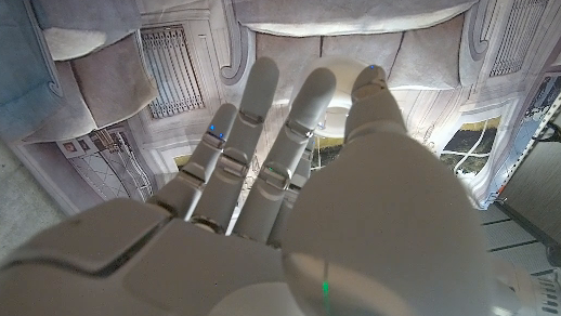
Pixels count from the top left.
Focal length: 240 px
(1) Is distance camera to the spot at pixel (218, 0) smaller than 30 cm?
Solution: No
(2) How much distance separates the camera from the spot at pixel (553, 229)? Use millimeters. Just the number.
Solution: 1546
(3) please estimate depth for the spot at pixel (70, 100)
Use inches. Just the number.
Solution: 21.9
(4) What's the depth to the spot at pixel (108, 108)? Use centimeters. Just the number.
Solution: 60.3
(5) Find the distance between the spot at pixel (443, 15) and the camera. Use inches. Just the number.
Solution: 23.8
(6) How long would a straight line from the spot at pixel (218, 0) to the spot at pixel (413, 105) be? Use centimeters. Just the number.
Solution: 58.7
